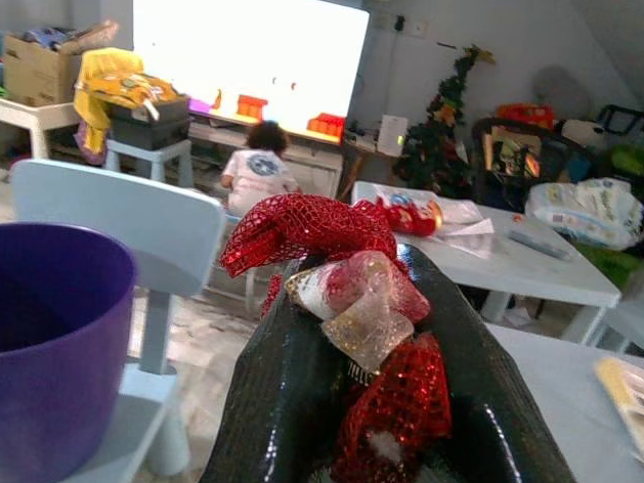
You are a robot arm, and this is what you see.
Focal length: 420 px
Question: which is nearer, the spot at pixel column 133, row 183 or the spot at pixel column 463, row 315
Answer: spot at pixel column 463, row 315

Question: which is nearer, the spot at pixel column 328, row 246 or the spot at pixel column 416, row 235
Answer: spot at pixel column 328, row 246

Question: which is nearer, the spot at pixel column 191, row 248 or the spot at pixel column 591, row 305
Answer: spot at pixel column 191, row 248

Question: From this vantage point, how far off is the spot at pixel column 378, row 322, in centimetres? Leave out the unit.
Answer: 6.0

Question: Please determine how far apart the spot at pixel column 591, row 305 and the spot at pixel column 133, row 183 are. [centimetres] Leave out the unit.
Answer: 117.1

